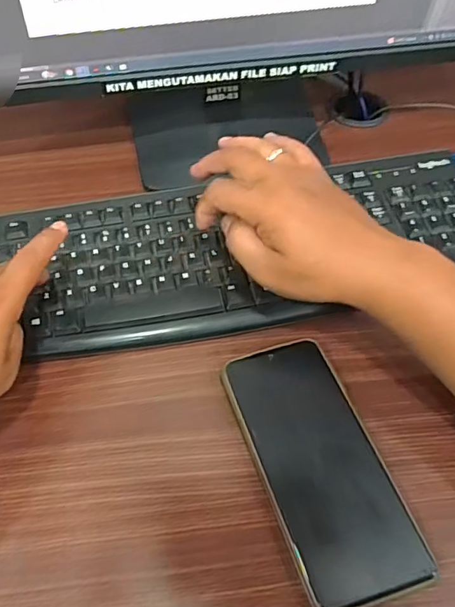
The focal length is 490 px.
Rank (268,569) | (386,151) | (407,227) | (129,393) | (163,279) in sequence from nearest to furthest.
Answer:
(268,569), (129,393), (163,279), (407,227), (386,151)

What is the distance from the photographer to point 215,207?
1.149 ft

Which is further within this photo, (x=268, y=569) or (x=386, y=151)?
(x=386, y=151)

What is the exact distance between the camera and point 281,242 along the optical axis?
1.065 feet

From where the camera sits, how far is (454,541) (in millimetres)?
329

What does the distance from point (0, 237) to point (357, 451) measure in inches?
13.17

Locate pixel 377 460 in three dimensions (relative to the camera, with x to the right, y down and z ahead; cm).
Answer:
(9.2, 10.1, 34.2)

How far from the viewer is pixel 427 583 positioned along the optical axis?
315 mm

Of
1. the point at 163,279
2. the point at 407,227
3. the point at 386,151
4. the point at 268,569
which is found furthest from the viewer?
the point at 386,151

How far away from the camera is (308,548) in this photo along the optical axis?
0.316 metres

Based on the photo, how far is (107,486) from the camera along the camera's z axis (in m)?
0.326

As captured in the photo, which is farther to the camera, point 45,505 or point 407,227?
point 407,227

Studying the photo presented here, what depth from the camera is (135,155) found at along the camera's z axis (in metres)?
0.508

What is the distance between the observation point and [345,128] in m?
0.541

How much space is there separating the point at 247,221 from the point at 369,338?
0.146 m

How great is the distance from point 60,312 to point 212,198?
150 millimetres

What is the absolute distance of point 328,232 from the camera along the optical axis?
1.047 ft

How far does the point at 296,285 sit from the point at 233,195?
0.074 metres

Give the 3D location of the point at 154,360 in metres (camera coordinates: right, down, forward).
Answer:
(-0.060, 0.043, 0.379)

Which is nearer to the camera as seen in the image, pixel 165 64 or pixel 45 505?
pixel 45 505

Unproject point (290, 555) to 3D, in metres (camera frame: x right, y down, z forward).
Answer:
(0.034, 0.151, 0.313)

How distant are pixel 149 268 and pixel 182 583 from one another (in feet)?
0.741

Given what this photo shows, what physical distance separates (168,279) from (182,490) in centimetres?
16.1
